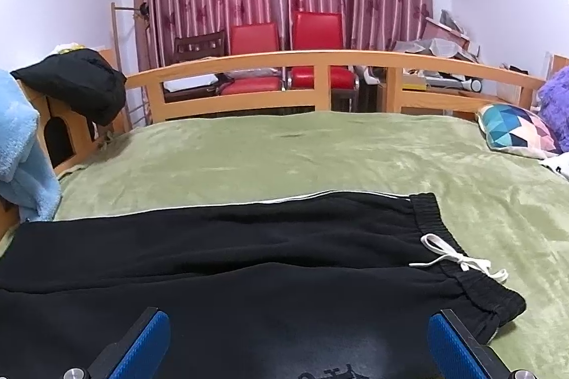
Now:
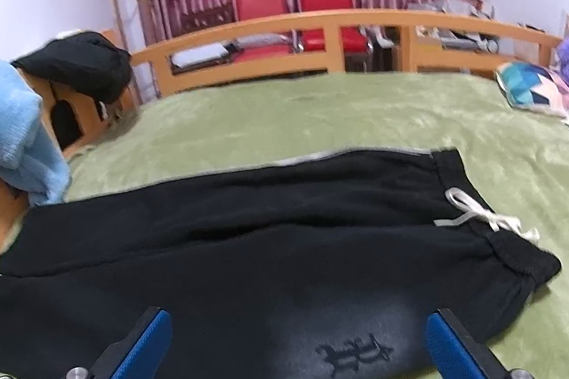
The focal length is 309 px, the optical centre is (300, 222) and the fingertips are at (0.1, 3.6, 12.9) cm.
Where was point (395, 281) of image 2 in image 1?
[371, 317]
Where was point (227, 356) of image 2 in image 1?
out of view
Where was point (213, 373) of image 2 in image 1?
out of view
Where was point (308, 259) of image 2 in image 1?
[291, 295]
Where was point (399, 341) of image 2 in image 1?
[374, 370]
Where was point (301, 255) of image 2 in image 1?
[285, 291]
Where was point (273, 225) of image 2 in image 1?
[259, 261]
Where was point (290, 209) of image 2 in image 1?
[276, 247]
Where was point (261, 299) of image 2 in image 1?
[247, 330]
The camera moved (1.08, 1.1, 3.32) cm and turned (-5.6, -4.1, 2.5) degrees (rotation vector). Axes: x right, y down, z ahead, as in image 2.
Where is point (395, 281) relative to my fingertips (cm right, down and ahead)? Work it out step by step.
Same point in image 1: (371, 317)
Lens distortion: small
Without the rotation = (371, 317) rotated by (5.6, 4.1, -2.5) degrees = (396, 283)
Shift in y = 283 - 281 = 2 px, too small to triangulate
Estimated depth: about 32.8 cm
Right of the camera: about 10.6 cm
Down from the camera: about 6.6 cm
From the fingertips = (right, down, depth) - fingertips = (10.6, 6.6, 32.8) - (0.1, 3.6, 12.9) = (10.5, 3.0, 19.9) cm
Would the fingertips close on that exact spot? no
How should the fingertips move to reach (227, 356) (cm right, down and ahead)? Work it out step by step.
Same point in image 1: out of view, so can't triangulate
Estimated depth: about 28.6 cm
Right of the camera: about -7.5 cm
Down from the camera: about 13.5 cm
From the fingertips = (right, down, depth) - fingertips = (-7.5, 13.5, 28.6) - (0.1, 3.6, 12.9) = (-7.6, 9.9, 15.7) cm
Would the fingertips close on that exact spot? no
